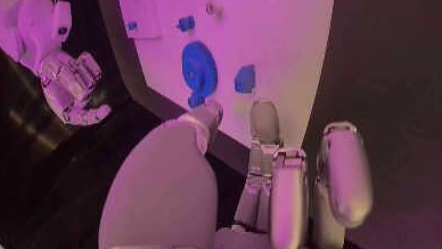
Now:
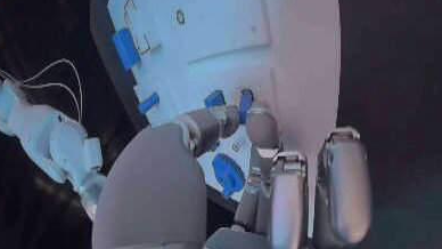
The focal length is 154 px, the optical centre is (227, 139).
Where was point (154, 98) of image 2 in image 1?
out of view
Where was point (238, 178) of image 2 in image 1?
[208, 70]
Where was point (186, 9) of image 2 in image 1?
out of view
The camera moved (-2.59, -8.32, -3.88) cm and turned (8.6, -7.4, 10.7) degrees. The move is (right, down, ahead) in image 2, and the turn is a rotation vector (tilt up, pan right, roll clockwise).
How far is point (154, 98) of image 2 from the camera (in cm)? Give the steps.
Match in image 1: out of view, so can't triangulate
Estimated depth ≈ 24.3 cm
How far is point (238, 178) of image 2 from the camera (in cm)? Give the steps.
Match in image 1: (208, 70)
Lens distortion: too large to triangulate
Estimated depth ≈ 22.9 cm
